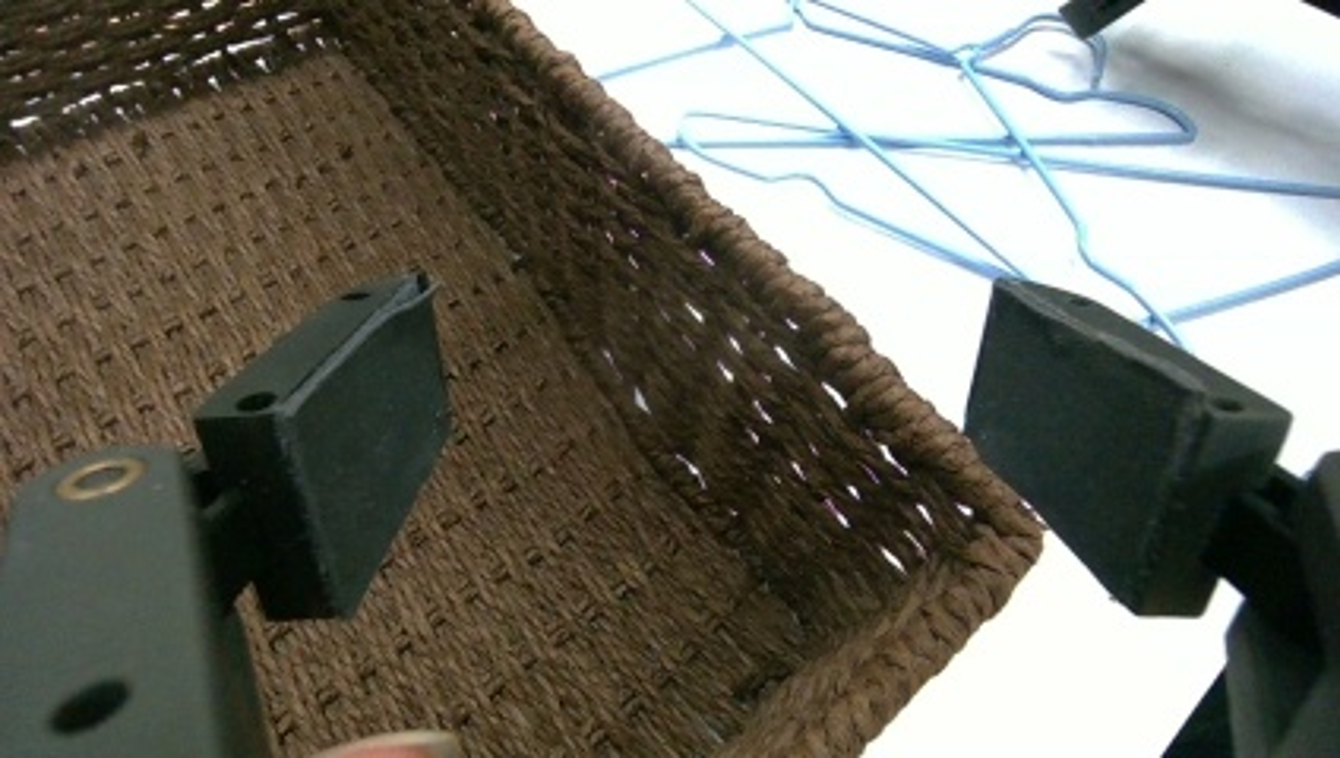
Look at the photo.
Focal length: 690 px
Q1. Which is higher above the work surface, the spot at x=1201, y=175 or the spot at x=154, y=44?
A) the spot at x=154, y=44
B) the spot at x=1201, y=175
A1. A

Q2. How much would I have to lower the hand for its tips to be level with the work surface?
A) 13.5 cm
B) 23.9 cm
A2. A

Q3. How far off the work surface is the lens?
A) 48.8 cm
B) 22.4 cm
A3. B

